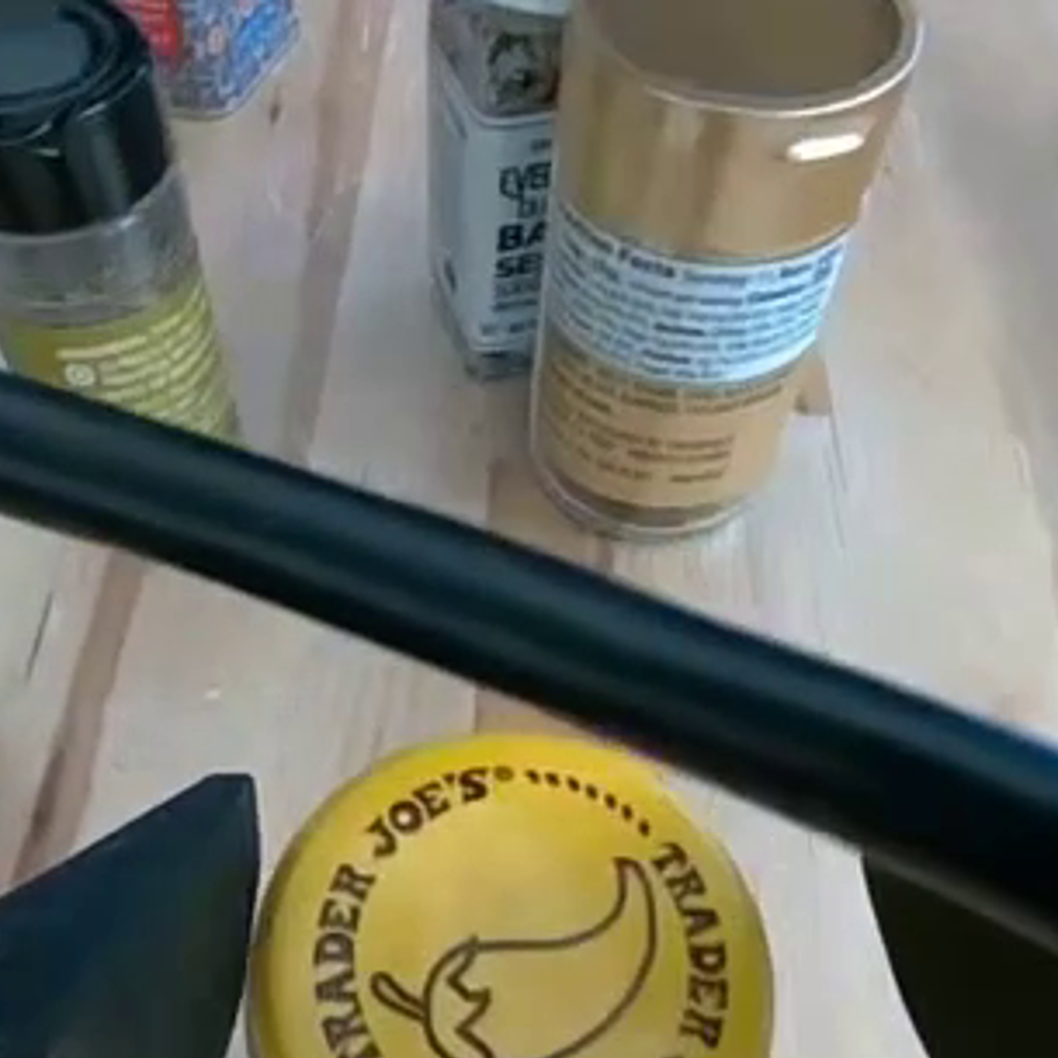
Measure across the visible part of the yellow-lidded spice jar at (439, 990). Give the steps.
Actual size ≈ 4.5 cm
Endpoints: (251, 990), (771, 990)
Apparent size = 771 − 251 = 520 px
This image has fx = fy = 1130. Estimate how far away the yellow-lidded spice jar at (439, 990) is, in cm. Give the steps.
Depth = focal length × actual size ÷ apparent size = 1130 × 4.5 ÷ 520 = 9.8 cm
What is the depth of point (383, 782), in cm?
10.6
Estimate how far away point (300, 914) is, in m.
0.100
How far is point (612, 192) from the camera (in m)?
0.188
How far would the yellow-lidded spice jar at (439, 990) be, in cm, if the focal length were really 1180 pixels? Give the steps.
Depth = focal length × actual size ÷ apparent size = 1180 × 4.5 ÷ 520 = 10.2 cm
